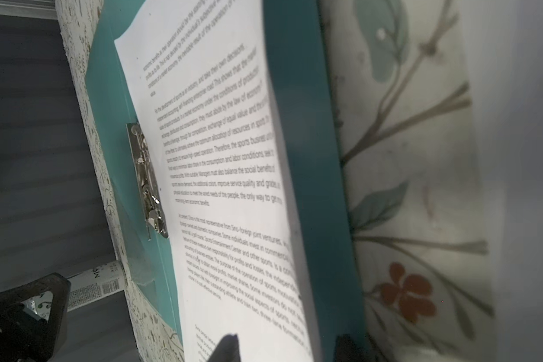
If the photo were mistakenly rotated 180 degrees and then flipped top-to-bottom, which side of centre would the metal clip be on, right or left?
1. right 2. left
1
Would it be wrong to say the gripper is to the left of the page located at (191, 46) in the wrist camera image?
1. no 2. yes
2
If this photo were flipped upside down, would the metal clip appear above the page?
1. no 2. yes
2
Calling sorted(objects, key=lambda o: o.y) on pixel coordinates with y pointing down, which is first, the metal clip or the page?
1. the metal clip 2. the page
2
